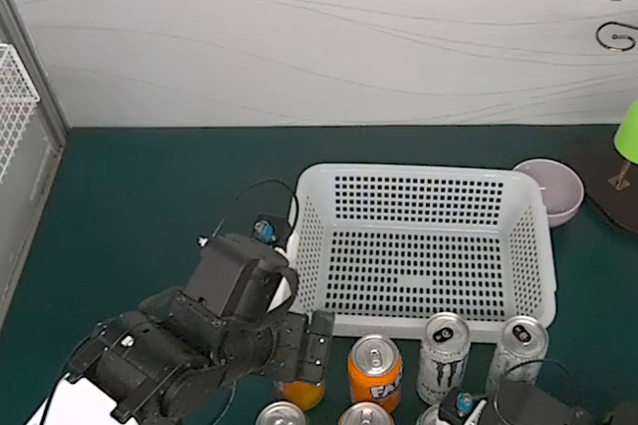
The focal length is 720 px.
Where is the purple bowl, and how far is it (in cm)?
(562, 186), 112.1 cm
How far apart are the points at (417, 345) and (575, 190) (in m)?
0.396
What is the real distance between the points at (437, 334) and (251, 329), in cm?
31.6
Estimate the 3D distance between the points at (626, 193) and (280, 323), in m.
0.697
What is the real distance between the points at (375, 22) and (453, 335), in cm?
53.7
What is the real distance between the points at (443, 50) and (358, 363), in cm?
57.2
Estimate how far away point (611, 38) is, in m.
0.897
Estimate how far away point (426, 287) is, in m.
1.043
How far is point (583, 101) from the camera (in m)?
1.259
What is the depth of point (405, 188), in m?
1.172
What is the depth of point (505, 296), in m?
1.025
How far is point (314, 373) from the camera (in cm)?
67.3
